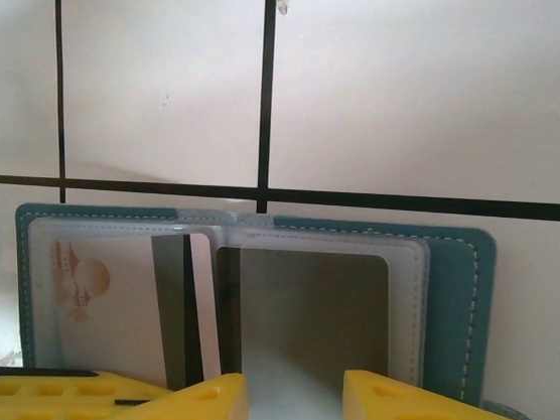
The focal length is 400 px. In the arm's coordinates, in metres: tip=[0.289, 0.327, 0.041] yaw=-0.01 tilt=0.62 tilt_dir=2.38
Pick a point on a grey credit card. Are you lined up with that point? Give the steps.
Grey credit card: pixel (306, 292)
Where the gripper would land if lowered vertically: (327, 366)
Gap right in the picture ≈ -0.005 m
Gap up in the picture ≈ 0.020 m
Picture right, in the arm's axes = (cos(yaw), sin(yaw)) = (cos(-0.01), sin(-0.01)) = (1.000, -0.010)
Picture up, in the arm's axes = (-sin(yaw), cos(yaw)) = (0.010, 1.000)
Move = gap right × picture right + gap up × picture up = -0.005 × (1.000, -0.010) + 0.020 × (0.010, 1.000) = (-0.005, 0.020) m
Goal = tip + move = (0.289, 0.327) + (-0.005, 0.020) = (0.284, 0.347) m
Length of the move = √((-0.005)² + 0.020²) = 0.021 m
Lined up (within 0.02 m)? 0.021 ≥ 0.02, so no
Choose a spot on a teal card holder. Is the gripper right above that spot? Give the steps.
Teal card holder: pixel (458, 302)
Where the gripper would land if lowered vertically: (327, 366)
Gap right in the picture ≈ 0.033 m
Gap up in the picture ≈ 0.018 m
Picture right, in the arm's axes = (cos(yaw), sin(yaw)) = (cos(-0.01), sin(-0.01)) = (1.000, -0.010)
Picture up, in the arm's axes = (-sin(yaw), cos(yaw)) = (0.010, 1.000)
Move = gap right × picture right + gap up × picture up = 0.033 × (1.000, -0.010) + 0.018 × (0.010, 1.000) = (0.033, 0.018) m
Goal = tip + move = (0.289, 0.327) + (0.033, 0.018) = (0.322, 0.345) m
Length of the move = √(0.033² + 0.018²) = 0.038 m
Lined up (within 0.02 m)? 0.038 ≥ 0.02, so no
